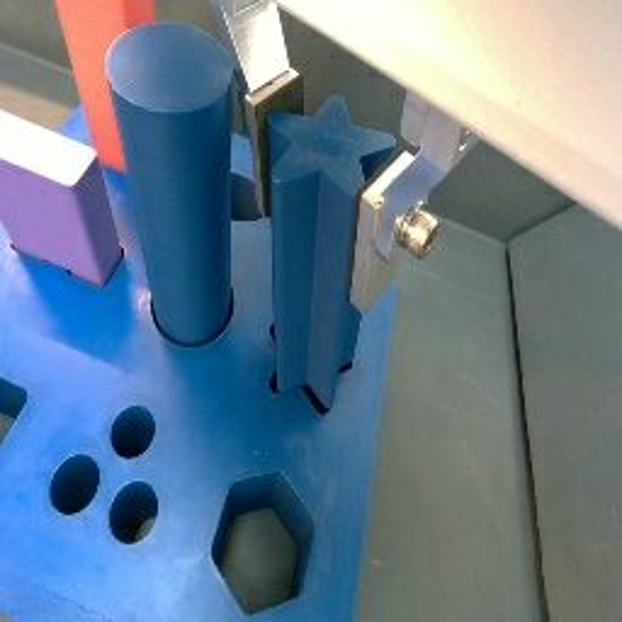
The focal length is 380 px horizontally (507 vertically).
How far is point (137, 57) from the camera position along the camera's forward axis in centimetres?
12.3

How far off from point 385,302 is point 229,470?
0.12 metres

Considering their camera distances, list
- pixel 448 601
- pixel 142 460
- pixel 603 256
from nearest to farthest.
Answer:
pixel 142 460, pixel 448 601, pixel 603 256

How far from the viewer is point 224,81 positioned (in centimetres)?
12.5

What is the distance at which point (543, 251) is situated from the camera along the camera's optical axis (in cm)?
30.7

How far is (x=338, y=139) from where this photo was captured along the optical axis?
12.6 cm

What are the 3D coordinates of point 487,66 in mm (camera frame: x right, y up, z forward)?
(32, 32, 65)

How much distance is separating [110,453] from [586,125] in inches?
7.06

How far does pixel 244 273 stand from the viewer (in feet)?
0.72

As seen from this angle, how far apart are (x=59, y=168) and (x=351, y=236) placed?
0.430 ft

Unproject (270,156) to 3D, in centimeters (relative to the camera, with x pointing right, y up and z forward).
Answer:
(-1.2, 4.2, 13.8)

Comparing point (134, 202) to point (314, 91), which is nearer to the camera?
point (134, 202)

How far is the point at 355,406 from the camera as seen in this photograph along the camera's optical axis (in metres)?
0.19

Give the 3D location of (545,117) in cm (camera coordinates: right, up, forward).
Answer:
(4.0, 2.4, 6.2)

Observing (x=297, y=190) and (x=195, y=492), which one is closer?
(x=297, y=190)

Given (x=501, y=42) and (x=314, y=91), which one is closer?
(x=501, y=42)

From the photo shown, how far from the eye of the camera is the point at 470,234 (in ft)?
1.12

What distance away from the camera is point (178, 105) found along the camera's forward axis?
11.6cm

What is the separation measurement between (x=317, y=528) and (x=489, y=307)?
0.22 meters

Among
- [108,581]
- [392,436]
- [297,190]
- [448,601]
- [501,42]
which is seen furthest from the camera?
[392,436]

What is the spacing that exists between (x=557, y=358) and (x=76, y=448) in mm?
294

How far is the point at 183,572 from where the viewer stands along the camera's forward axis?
5.87 inches

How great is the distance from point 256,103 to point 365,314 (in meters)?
0.12
